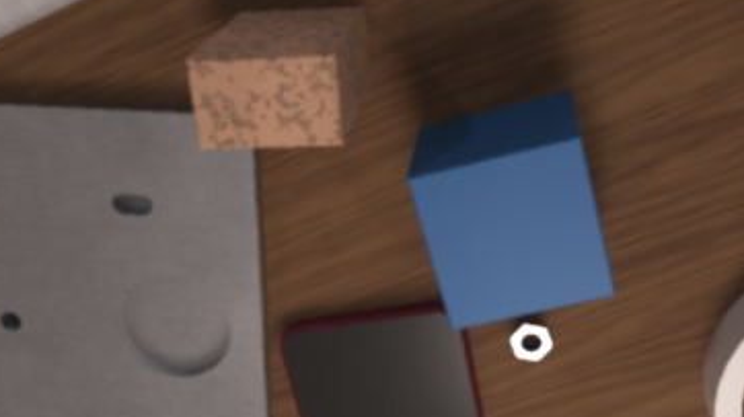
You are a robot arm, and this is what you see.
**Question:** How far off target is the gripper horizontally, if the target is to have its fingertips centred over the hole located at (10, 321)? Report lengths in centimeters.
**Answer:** 18.5

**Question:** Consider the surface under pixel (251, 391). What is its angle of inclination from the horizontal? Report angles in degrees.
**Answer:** 0

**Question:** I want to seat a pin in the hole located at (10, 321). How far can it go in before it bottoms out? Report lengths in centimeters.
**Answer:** 0.8

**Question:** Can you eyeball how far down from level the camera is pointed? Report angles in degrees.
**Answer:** 68

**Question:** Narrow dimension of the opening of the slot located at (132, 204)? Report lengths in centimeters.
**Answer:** 0.8

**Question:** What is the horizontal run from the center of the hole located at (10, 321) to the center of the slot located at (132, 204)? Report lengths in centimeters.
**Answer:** 6.9

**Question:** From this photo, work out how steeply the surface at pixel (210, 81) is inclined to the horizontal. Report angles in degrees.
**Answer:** 0

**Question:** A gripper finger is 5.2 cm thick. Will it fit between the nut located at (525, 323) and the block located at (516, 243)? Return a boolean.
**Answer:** false

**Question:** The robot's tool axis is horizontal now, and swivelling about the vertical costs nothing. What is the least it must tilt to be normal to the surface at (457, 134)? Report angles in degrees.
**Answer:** 0

